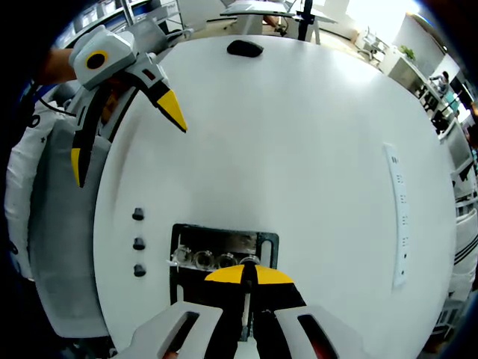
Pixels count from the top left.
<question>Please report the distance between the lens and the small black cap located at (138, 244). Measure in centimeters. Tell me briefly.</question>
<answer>17.5 cm.</answer>
